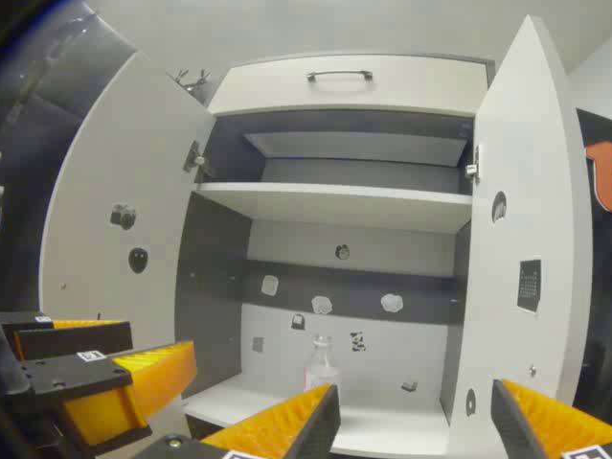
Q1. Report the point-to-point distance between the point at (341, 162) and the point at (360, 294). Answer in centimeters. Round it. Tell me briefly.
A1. Straight line: 37 centimetres.

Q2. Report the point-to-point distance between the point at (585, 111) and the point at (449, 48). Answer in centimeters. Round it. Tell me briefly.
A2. Straight line: 118 centimetres.

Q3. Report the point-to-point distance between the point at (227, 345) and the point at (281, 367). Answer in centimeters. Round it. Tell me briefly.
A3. Straight line: 15 centimetres.

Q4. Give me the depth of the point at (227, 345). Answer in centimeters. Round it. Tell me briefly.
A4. I'd say 69 centimetres.

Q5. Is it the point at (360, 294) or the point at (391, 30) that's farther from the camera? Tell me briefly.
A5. I think the point at (391, 30).

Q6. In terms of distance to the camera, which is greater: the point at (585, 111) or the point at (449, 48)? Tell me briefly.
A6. The more distant is the point at (449, 48).

